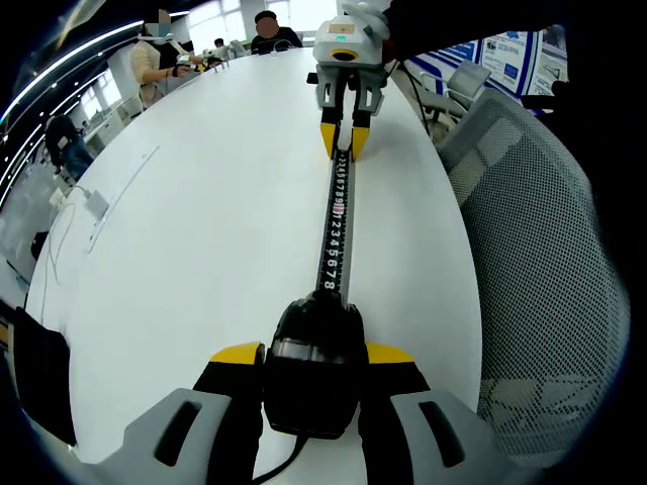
the spot at pixel x=258, y=165 depth from viewpoint (millimetres): 283
camera-to-spot at pixel x=402, y=97 distance (millimetres): 405
the spot at pixel x=205, y=271 distance from lens (millimetres): 205
the spot at pixel x=237, y=197 depth value (millimetres): 253
the spot at pixel x=205, y=271 to the spot at pixel x=217, y=240 straight line (millimetres): 38
